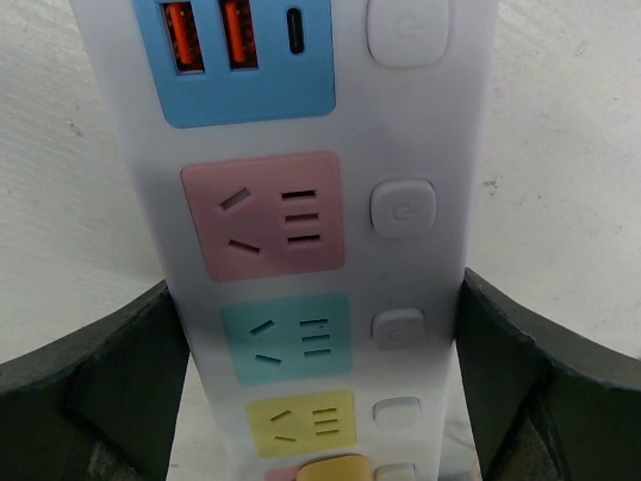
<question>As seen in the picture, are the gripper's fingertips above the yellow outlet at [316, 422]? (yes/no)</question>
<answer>Yes.</answer>
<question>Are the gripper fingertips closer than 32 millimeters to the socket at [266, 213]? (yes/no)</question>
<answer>No</answer>
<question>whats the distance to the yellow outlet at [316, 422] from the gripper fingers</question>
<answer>Looks like 48 millimeters.</answer>
